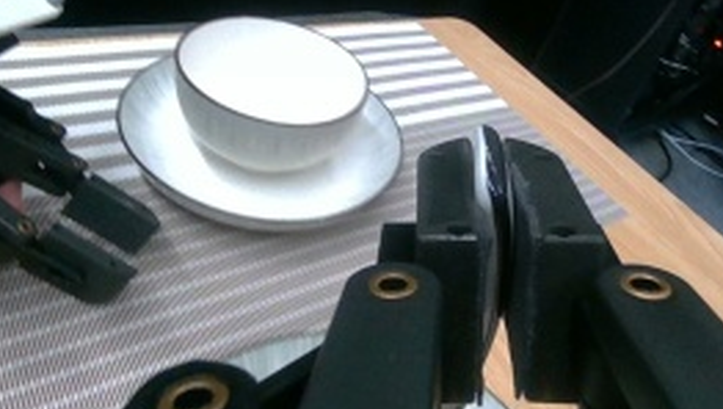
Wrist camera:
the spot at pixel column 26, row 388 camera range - 10.8in.
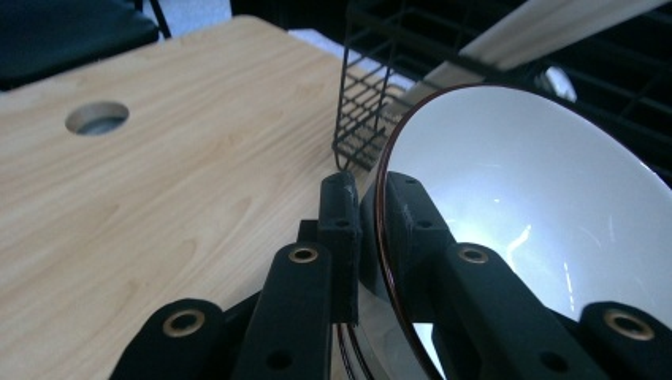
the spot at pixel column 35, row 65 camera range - 26.0in.
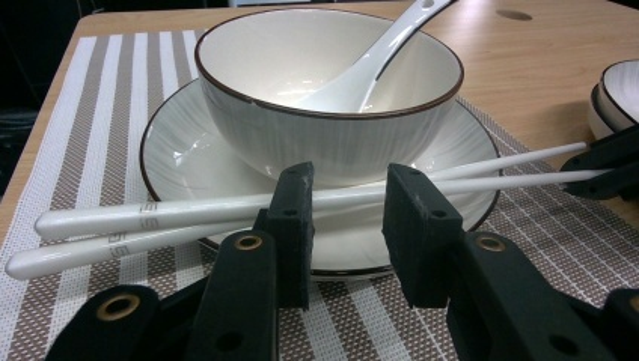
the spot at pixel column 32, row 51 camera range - 39.8in.
